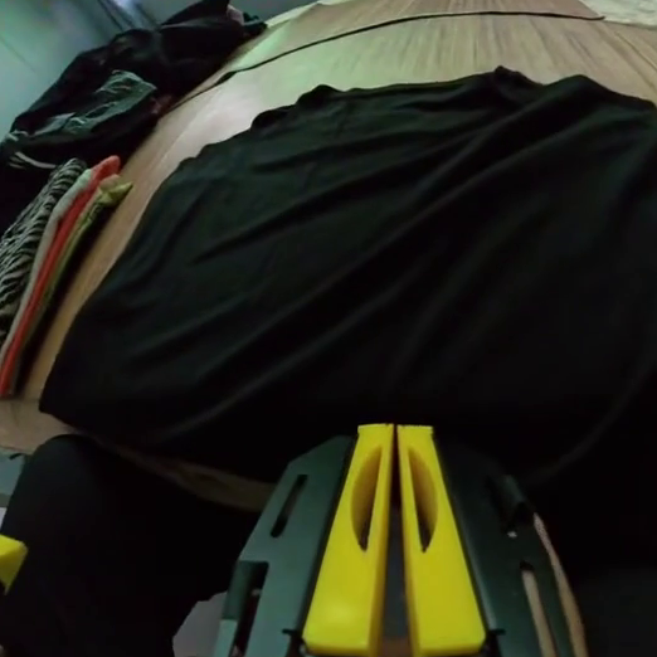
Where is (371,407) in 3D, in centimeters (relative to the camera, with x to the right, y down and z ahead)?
(2.3, 4.2, 18.8)

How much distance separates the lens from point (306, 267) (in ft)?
0.874

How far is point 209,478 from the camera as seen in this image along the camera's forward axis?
294mm

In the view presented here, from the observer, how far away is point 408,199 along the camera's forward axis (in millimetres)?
264

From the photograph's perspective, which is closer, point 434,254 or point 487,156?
point 434,254

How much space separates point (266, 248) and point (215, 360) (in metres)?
0.105

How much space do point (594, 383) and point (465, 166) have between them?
19.8cm

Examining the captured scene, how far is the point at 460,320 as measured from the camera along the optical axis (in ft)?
0.624

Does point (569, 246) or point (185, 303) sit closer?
point (569, 246)

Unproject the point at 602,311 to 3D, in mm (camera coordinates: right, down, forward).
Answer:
(147, -20, 158)

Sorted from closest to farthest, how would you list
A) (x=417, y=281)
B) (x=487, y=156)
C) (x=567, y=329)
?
(x=567, y=329) < (x=417, y=281) < (x=487, y=156)

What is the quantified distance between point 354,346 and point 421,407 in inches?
2.22

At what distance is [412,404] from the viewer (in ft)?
0.583

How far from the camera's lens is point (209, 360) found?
264mm

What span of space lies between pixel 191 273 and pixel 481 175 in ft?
0.874

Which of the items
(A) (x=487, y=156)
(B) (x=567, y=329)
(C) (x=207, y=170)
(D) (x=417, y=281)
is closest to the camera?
(B) (x=567, y=329)

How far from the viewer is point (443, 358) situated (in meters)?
0.182

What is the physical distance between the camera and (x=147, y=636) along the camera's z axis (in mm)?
268

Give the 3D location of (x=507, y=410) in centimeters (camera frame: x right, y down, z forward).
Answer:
(8.8, 3.7, 15.4)

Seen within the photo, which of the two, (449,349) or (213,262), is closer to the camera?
(449,349)

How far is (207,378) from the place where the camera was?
0.255 m

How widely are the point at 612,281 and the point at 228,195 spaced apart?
1.256 ft

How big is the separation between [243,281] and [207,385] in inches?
3.59
